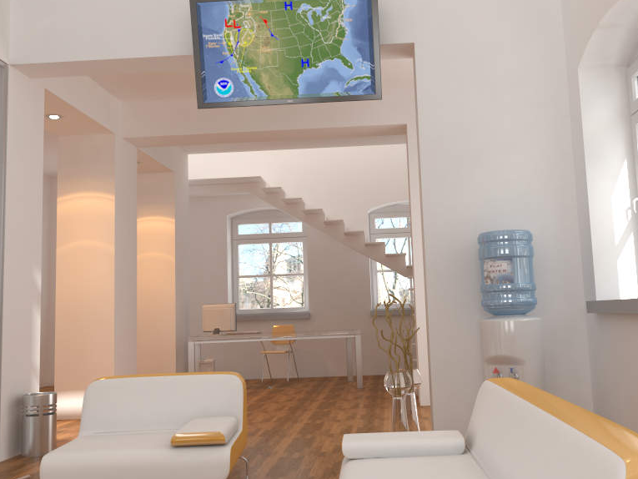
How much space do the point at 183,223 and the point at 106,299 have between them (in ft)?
9.50

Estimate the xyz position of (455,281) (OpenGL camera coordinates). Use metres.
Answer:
(0.99, -0.30, -5.34)

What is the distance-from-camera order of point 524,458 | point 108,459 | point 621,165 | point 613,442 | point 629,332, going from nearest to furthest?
point 613,442
point 524,458
point 108,459
point 629,332
point 621,165

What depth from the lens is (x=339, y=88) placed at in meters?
5.47

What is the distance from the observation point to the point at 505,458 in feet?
8.34

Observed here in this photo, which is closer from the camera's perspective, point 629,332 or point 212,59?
point 629,332

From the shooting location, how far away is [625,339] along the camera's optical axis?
4.37 metres

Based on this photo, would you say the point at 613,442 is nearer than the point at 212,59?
Yes

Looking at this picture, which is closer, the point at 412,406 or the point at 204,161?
the point at 412,406

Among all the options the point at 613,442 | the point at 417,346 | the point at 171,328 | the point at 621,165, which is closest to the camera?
the point at 613,442

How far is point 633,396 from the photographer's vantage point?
168 inches

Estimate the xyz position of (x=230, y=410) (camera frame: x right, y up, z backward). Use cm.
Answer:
(-50, -97, -425)

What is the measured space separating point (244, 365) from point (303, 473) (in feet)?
23.9

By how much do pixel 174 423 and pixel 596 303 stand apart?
8.88 ft

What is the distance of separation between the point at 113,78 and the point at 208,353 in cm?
565

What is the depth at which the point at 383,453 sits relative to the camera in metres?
3.19

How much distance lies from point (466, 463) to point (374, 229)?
9294 millimetres

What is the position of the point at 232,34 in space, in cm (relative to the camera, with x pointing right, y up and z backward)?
(-64, 152, -548)

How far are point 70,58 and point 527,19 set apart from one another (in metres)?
3.52

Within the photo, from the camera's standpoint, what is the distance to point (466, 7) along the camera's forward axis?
553 centimetres

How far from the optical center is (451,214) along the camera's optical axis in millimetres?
5387

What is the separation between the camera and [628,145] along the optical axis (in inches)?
197

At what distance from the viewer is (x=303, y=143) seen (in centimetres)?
1053
